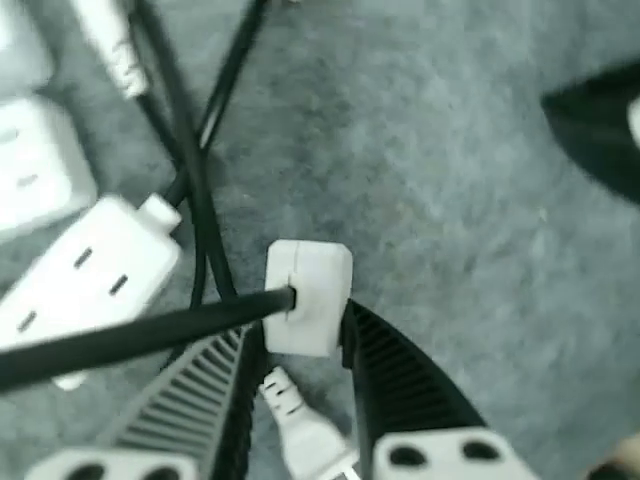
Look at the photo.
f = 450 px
Find the distance between the small white two-prong plug at (x=293, y=420) and the surface at (x=92, y=180). Use a full sentence.
Answer: In the real scene, the small white two-prong plug at (x=293, y=420) and the surface at (x=92, y=180) are separated by 3.2 inches, point to point.
Next, the distance between the surface at (x=611, y=226) and the surface at (x=118, y=81). Use a full sentence.
Answer: A straight line from the surface at (x=611, y=226) to the surface at (x=118, y=81) would be 5.2 inches long.
Give me the depth of the small white two-prong plug at (x=293, y=420). Use a full sentence.
Answer: The small white two-prong plug at (x=293, y=420) is at a depth of 4.8 inches.
Find the distance between the surface at (x=485, y=253) and the camera. Use a full sentence.
Answer: From the lens, the surface at (x=485, y=253) is about 4.8 inches away.
What's the depth of the surface at (x=128, y=48) in this frame? Use a full sentence.
Answer: The scene depth at the surface at (x=128, y=48) is 4.1 inches.
How far is the surface at (x=611, y=226) from me, looking through this camera? Use a full sentence.
Answer: From where the picture was taken, the surface at (x=611, y=226) is about 4.8 inches away.
